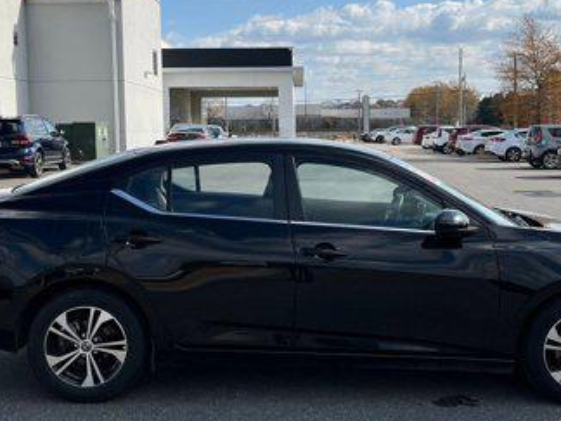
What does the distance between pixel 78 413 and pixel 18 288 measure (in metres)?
0.80

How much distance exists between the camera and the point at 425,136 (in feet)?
188

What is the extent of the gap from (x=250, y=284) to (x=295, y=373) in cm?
100

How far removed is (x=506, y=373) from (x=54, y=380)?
2661 mm

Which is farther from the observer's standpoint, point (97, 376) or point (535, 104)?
point (535, 104)

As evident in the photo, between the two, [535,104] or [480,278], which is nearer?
[480,278]

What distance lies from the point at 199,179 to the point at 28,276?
44.4 inches

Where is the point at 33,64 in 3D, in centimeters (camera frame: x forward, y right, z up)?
(3650, -984, 581)

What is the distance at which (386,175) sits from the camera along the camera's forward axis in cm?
531

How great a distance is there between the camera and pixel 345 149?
5.37 metres

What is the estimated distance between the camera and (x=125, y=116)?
37.9 meters

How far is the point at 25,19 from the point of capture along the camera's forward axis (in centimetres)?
3602

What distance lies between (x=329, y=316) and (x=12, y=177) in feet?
74.1

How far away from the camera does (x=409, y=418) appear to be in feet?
16.5

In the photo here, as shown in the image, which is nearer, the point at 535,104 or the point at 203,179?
the point at 203,179

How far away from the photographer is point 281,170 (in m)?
5.32

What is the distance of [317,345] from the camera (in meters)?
5.19

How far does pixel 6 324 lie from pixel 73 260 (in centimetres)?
57

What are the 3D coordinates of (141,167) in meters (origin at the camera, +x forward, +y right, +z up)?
(5.43, -0.83, 0.26)

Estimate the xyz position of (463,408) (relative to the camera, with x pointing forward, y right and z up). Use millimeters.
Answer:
(5178, 1050, -1134)

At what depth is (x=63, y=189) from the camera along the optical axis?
17.8 feet
